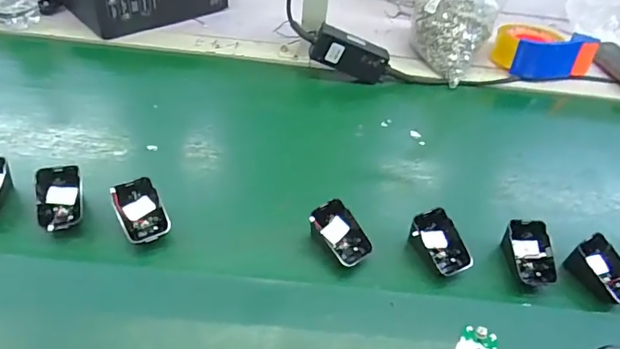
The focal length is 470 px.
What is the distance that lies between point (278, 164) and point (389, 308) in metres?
0.389

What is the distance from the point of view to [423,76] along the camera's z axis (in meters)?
0.762

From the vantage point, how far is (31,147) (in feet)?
1.875

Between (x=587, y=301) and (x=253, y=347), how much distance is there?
350 mm

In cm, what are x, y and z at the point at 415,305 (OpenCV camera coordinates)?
(10.3, 12.9, 46.0)

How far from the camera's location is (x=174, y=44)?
0.762 m

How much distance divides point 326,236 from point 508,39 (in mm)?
511

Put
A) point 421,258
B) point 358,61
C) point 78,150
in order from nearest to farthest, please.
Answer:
point 421,258 → point 78,150 → point 358,61

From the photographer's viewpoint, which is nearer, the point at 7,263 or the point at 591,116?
the point at 7,263

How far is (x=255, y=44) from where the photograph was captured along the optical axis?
2.552 ft

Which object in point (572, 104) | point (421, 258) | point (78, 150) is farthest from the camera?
point (572, 104)

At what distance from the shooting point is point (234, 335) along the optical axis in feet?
1.417

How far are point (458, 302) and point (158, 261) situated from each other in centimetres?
31.3

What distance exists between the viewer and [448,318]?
18.02 inches

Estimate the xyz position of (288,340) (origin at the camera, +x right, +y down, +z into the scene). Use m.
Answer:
(-0.019, 0.150, 0.424)

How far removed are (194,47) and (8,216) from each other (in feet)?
1.257

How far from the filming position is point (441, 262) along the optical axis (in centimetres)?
49.9

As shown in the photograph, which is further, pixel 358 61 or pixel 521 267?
pixel 358 61

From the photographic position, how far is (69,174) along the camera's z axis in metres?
0.502

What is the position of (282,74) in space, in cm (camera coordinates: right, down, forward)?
(-4.5, -16.1, 75.6)

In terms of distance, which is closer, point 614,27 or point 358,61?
point 358,61

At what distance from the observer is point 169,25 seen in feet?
2.651
